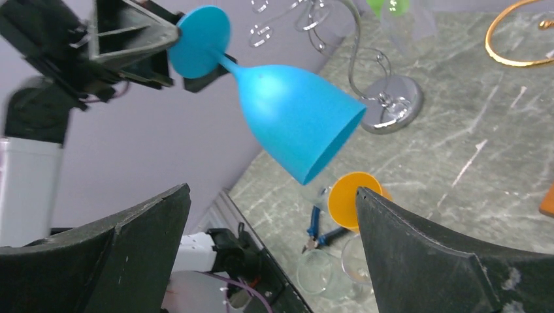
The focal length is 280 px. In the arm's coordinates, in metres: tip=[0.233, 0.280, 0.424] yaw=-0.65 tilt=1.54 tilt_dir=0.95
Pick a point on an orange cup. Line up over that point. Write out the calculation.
Orange cup: at (341, 202)
Spot straight below the gripper: (461, 305)
Offset right in the picture ≈ -0.090 m
Offset up in the picture ≈ 0.132 m
Picture right, in the arm's axes = (cos(yaw), sin(yaw)) = (cos(-0.65), sin(-0.65)) = (0.796, -0.605)
Picture up, in the arm's axes = (-sin(yaw), cos(yaw)) = (0.605, 0.796)
Move = offset right × picture right + offset up × picture up = -0.090 × (0.796, -0.605) + 0.132 × (0.605, 0.796) = (0.008, 0.160) m
Target = tip + move = (0.233, 0.280) + (0.008, 0.160) = (0.241, 0.440) m
Length of the move = √(0.008² + 0.160²) = 0.160 m
Lined up already (within 0.02 m)? 0.160 ≥ 0.02, so no
